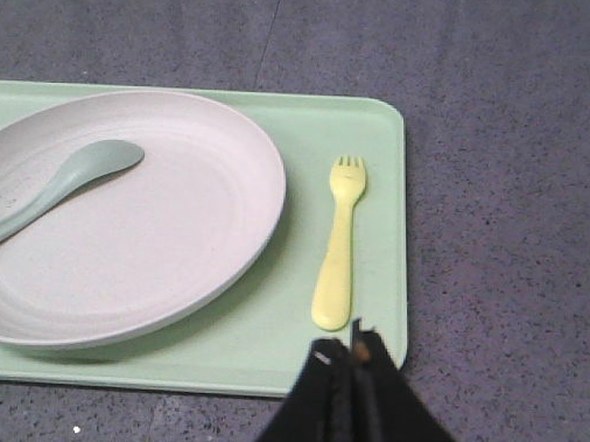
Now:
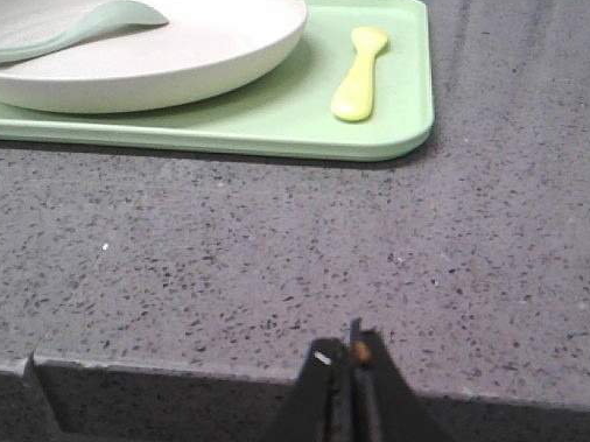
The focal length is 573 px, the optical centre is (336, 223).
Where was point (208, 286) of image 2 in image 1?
out of view
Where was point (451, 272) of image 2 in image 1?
out of view
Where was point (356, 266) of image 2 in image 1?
out of view
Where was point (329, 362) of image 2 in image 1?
on the gripper
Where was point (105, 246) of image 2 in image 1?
out of view
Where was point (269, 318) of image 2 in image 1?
out of view
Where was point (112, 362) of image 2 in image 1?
out of view
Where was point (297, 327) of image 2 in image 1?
out of view
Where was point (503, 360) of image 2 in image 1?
out of view
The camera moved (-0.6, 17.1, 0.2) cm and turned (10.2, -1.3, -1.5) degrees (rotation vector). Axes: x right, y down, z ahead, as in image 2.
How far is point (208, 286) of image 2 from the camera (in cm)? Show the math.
Same point in image 1: out of view, so can't triangulate
Depth ≈ 20.6 cm
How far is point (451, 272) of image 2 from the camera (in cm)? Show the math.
Same point in image 1: out of view, so can't triangulate
Depth ≈ 21.4 cm
